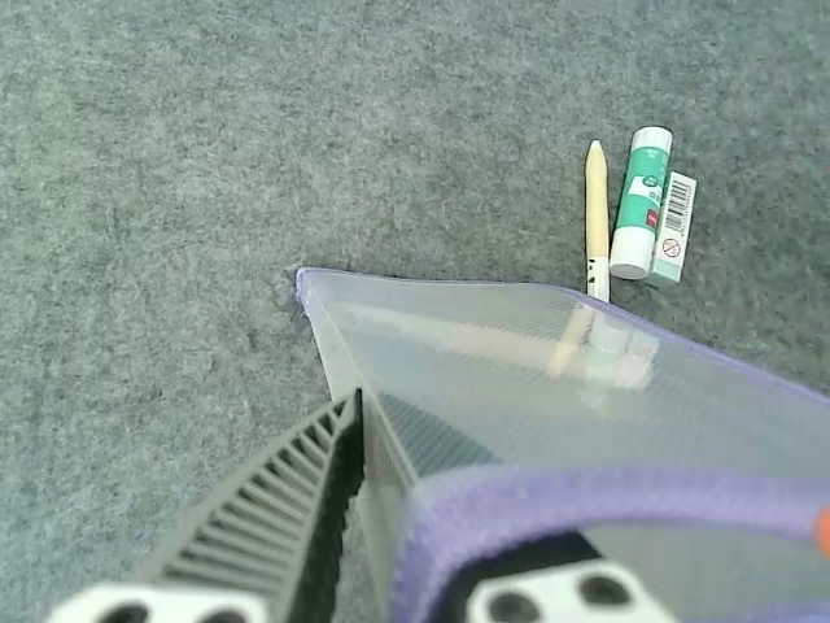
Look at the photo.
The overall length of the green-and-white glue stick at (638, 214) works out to 9 cm.
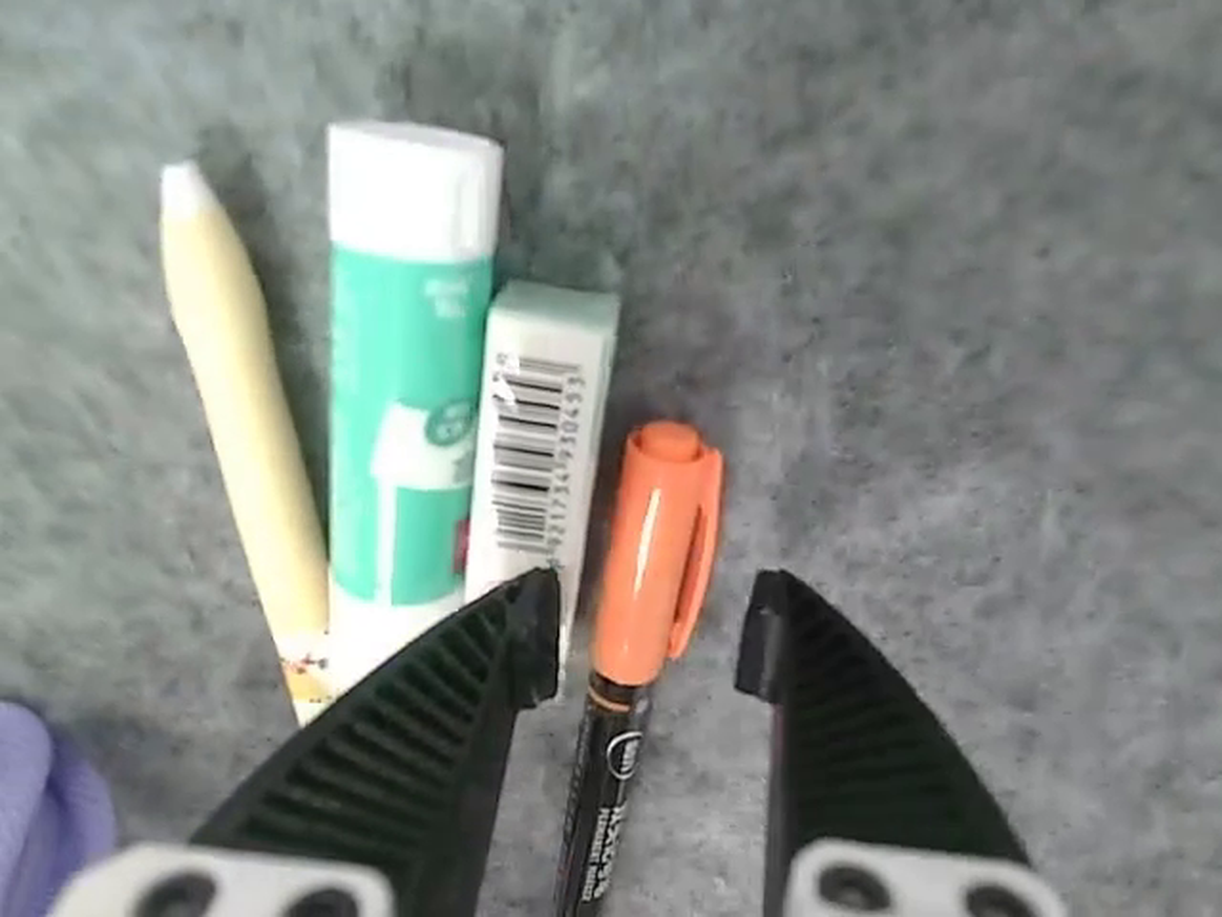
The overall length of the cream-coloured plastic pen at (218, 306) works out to 8 cm.
